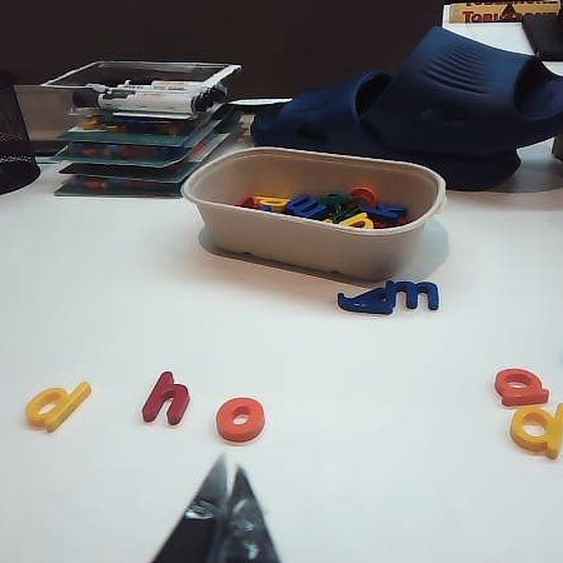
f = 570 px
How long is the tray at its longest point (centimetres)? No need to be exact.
17 centimeters
